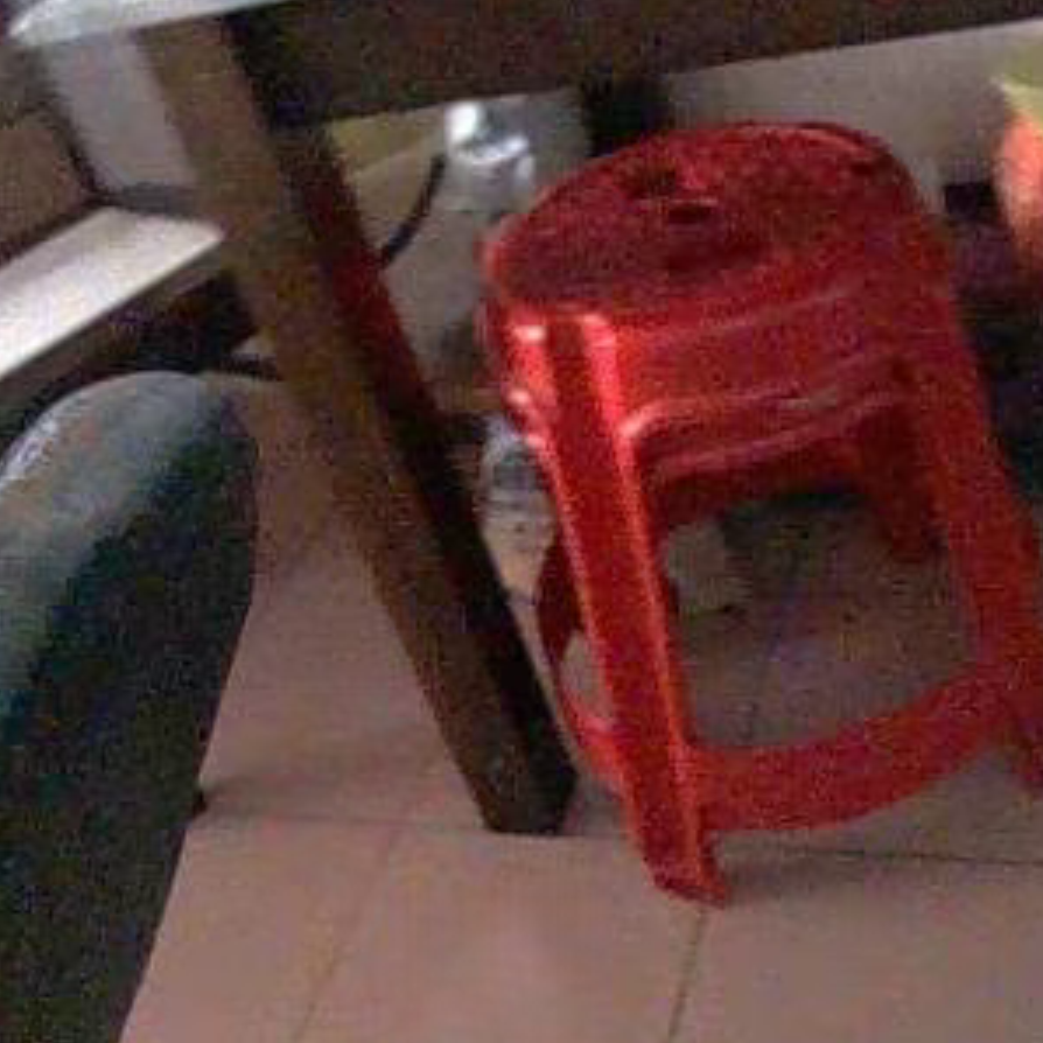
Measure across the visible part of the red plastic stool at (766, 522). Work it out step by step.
Physical span ≈ 47.3 cm
Endpoints: (649, 142), (856, 815)
Span in pixels = √((856 - 649)² + (815 - 142)²) = 704 px
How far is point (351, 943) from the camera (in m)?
1.050
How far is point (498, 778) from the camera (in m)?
1.048
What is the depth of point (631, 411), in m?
0.811
